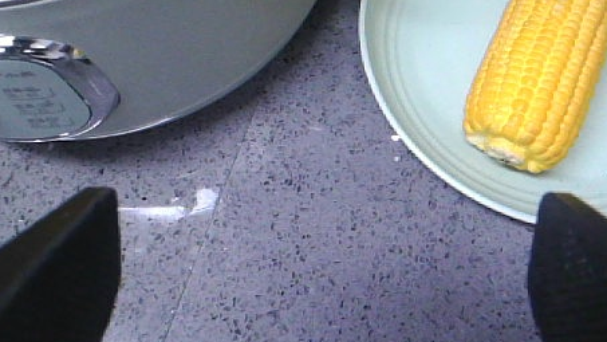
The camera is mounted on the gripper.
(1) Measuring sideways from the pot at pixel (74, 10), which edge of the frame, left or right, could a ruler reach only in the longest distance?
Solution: right
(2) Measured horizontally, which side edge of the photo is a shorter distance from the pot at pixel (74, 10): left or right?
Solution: left
